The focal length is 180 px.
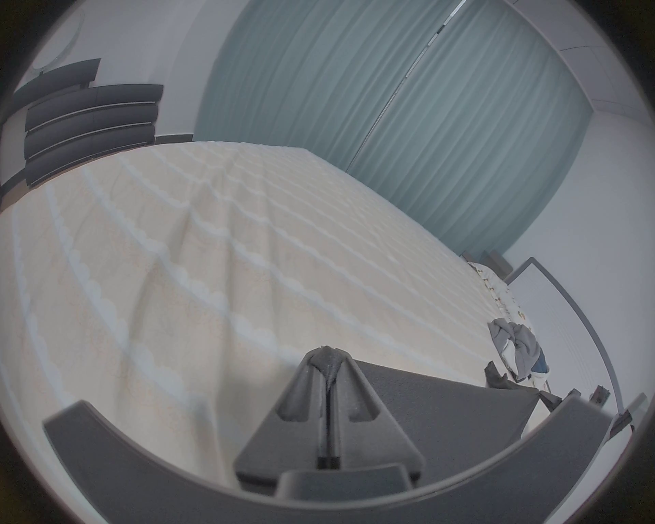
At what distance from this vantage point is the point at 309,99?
3.486 feet

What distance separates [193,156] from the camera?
31.1 centimetres

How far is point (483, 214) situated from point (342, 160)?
129.6cm

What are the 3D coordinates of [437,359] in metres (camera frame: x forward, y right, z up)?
(0.238, 0.183, -0.160)

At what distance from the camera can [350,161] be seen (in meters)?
1.249

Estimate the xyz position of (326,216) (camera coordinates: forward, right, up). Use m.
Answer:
(0.400, 0.001, 0.106)

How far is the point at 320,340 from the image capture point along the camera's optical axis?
174mm

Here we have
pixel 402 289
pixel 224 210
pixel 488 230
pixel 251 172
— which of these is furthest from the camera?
pixel 488 230

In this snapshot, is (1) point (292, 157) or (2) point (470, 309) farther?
(1) point (292, 157)

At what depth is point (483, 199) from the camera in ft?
3.736

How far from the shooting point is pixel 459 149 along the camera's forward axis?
100.7 cm

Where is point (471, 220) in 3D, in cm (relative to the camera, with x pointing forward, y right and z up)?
(125.7, 126.8, 36.4)

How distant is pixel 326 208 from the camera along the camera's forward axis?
0.432 meters

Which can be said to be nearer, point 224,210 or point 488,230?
point 224,210

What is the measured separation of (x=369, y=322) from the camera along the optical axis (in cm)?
22.9

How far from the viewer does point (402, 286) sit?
1.130 feet

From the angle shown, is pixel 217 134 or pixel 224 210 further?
pixel 217 134

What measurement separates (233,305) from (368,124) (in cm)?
145.8

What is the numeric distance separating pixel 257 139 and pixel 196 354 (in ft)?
5.686

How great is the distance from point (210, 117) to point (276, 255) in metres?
2.118

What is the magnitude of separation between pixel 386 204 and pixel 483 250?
51.05 inches

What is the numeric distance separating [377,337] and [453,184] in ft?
4.957

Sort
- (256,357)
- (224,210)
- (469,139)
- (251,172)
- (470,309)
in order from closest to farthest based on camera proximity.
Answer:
(256,357), (224,210), (251,172), (470,309), (469,139)
